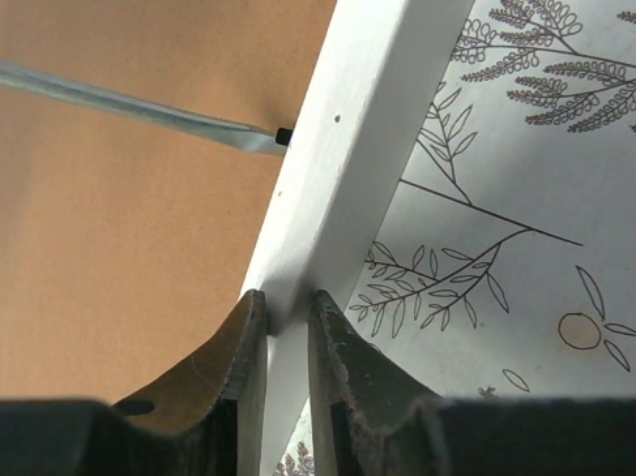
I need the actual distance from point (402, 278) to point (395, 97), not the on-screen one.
distance from point (402, 278) to point (395, 97) is roughly 4.8 cm
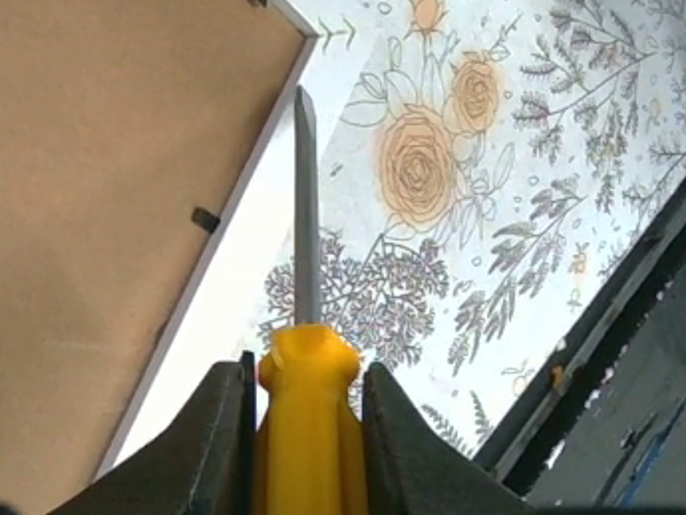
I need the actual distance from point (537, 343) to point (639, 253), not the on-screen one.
distance from point (537, 343) to point (639, 253) is roughly 9.4 cm
